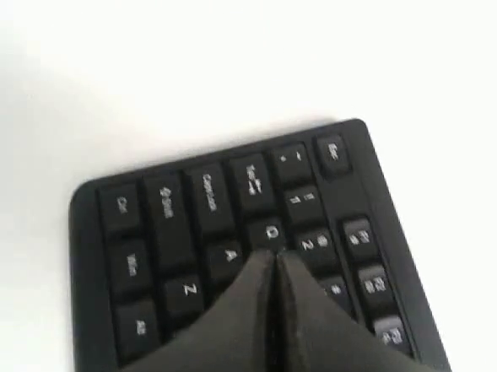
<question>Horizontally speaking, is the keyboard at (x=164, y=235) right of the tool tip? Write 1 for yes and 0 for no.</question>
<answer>0</answer>
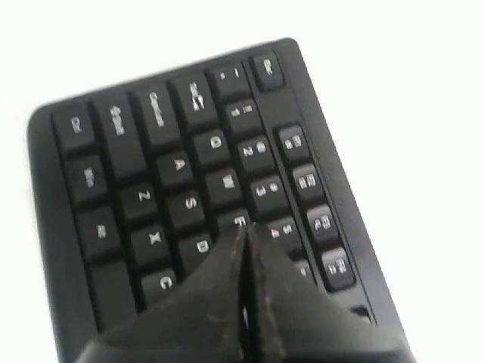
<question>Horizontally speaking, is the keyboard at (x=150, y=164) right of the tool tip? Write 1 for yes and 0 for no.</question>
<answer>0</answer>
